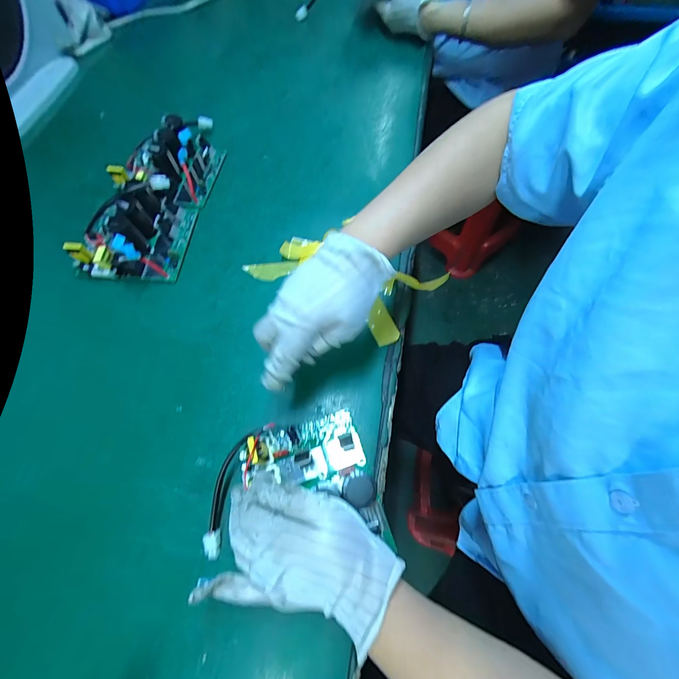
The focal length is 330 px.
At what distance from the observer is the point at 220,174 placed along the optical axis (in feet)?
1.664

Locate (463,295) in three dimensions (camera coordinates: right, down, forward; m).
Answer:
(0.476, -0.169, 1.268)

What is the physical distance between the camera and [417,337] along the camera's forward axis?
46.20 inches

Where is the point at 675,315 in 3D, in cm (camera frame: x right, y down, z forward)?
(17.0, -1.2, 16.7)

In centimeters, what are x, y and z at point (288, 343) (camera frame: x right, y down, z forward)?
(-4.3, 0.3, 27.4)

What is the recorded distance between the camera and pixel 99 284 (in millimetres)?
434

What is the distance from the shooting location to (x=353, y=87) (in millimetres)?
597

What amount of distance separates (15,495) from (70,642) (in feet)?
0.513

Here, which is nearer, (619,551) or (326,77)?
(619,551)

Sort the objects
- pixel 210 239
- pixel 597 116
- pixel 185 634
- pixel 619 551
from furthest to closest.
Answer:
pixel 210 239
pixel 185 634
pixel 597 116
pixel 619 551

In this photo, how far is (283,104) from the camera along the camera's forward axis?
593 millimetres

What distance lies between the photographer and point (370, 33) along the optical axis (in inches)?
25.70

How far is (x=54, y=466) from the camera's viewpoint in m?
0.351

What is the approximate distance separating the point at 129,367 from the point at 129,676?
281 millimetres

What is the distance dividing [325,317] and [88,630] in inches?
13.72

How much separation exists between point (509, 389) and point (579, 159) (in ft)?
0.574

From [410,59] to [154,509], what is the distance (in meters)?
0.810

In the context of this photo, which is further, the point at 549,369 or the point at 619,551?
the point at 549,369

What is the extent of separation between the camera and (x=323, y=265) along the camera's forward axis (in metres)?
0.285

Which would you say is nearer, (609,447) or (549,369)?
(609,447)

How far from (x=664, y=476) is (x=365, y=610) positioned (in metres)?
0.197

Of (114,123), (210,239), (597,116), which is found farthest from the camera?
(114,123)

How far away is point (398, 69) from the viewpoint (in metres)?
0.601
